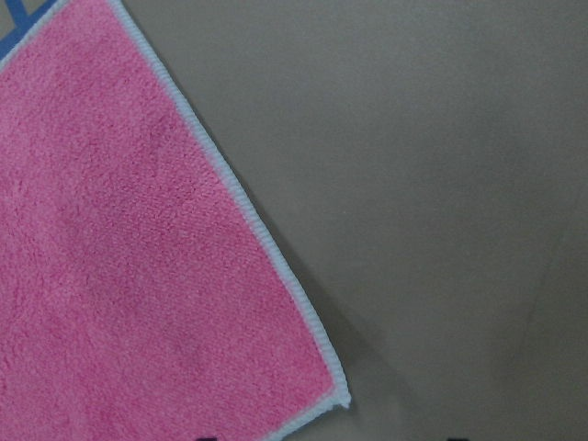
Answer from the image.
Question: Who is nearer to the camera, pixel (304, 99) or pixel (576, 171)?
Answer: Pixel (576, 171)

Question: From where this photo was taken, how far away is pixel (312, 402)?
Answer: Approx. 172 mm

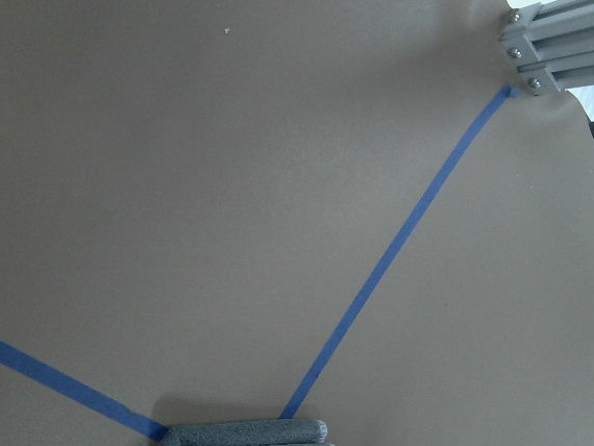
Question: Who is nearer to the camera, pixel (381, 405) or pixel (187, 90)?
Answer: Pixel (187, 90)

Question: From where this photo was taken, how far away is pixel (141, 437)?
Answer: Approx. 294 mm

